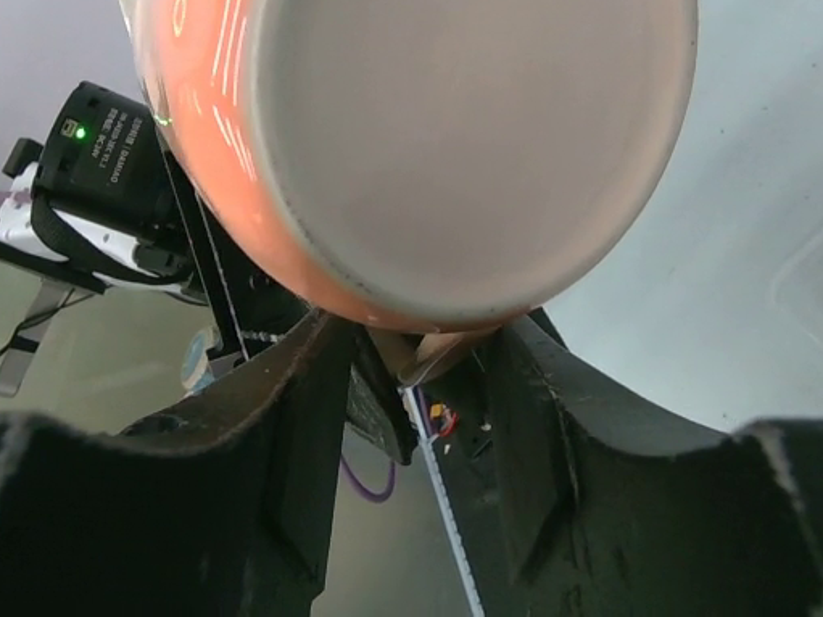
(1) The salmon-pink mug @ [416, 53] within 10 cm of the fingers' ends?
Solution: Yep
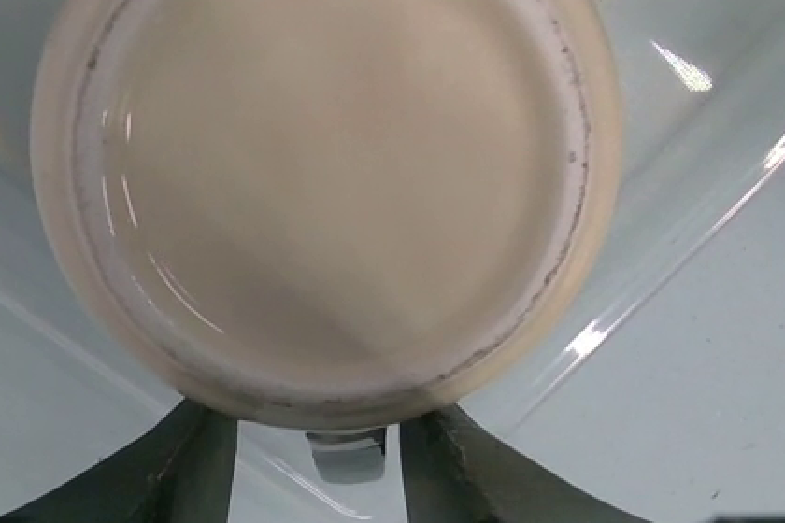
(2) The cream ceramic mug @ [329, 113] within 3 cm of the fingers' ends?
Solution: Nope
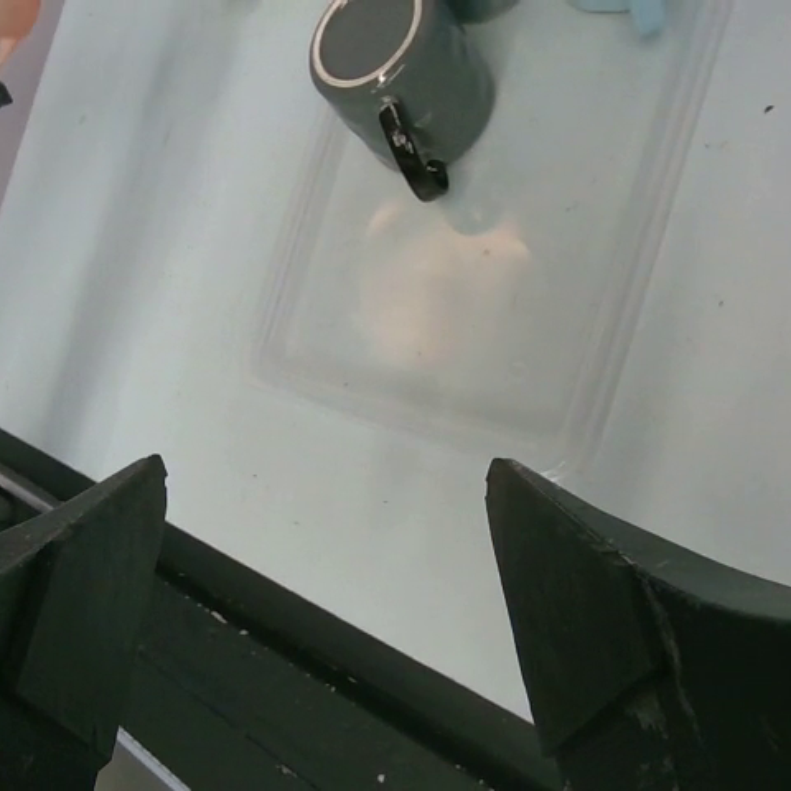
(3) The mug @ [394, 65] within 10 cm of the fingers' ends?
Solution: Nope
